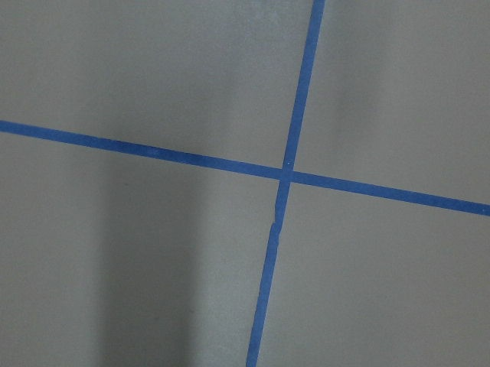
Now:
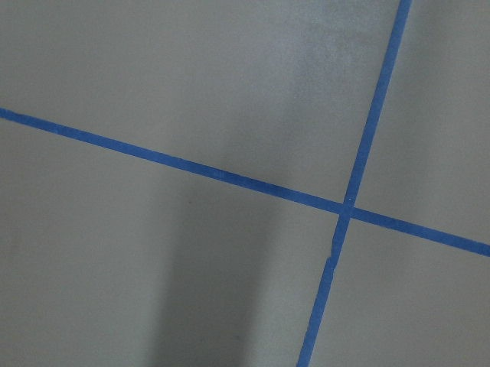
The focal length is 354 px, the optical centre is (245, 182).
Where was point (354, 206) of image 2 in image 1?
[293, 169]
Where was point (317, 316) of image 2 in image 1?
[267, 281]
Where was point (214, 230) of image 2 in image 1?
[155, 210]
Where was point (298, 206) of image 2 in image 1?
[238, 176]
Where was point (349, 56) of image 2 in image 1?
[275, 12]
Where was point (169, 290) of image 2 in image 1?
[116, 275]
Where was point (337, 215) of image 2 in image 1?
[277, 180]
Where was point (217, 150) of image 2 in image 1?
[147, 126]
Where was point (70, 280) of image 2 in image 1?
[11, 278]
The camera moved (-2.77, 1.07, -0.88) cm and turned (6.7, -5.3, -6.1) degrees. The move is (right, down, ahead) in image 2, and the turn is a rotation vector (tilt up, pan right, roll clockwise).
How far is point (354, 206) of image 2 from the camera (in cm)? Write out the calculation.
Same point in image 1: (293, 169)
Lens distortion: small
Corrected for the turn = (293, 169) rotated by (-6.7, 5.3, 6.1) degrees = (326, 218)
Shift in x = 326 - 354 = -28 px
Pixels from centre = 326 - 245 = 81 px
Depth = (focal length * move right - pixels from centre * move ahead) / shift = (354 * (-2.77) - 81 * (-0.88)) / (-28) = (-980.58 - (-71.28)) / (-28) = -909.3 / (-28) = 32.5 cm
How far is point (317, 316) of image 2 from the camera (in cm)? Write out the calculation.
Same point in image 1: (267, 281)
Lens distortion: small
Corrected for the turn = (267, 281) rotated by (-6.7, 5.3, 6.1) degrees = (288, 332)
Shift in x = 288 - 317 = -29 px
Pixels from centre = 288 - 245 = 43 px
Depth = (focal length * move right - pixels from centre * move ahead) / shift = (354 * (-2.77) - 43 * (-0.88)) / (-29) = (-980.58 - (-37.84)) / (-29) = -942.74 / (-29) = 32.5 cm
